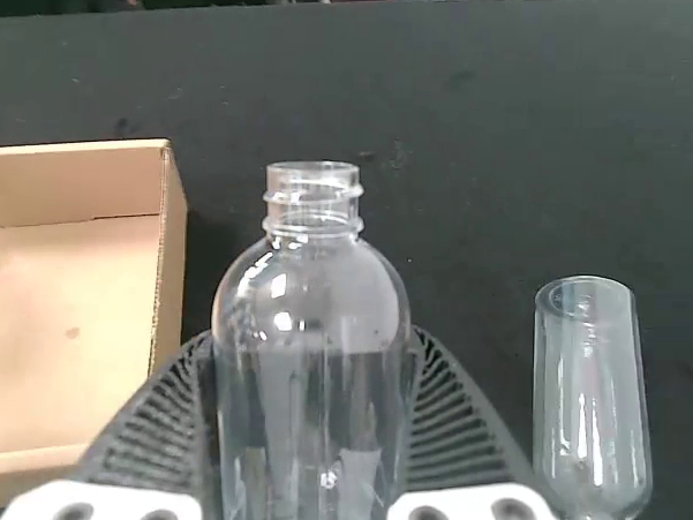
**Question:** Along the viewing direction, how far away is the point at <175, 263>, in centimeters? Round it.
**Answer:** roughly 24 centimeters

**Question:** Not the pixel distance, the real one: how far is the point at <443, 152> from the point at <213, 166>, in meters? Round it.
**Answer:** roughly 0.13 meters

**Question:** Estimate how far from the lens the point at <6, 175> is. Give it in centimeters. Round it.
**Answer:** roughly 25 centimeters

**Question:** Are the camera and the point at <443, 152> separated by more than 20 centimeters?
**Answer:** yes

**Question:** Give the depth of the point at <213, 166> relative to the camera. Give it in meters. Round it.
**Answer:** roughly 0.30 meters

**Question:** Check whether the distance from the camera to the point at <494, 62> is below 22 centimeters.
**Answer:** no

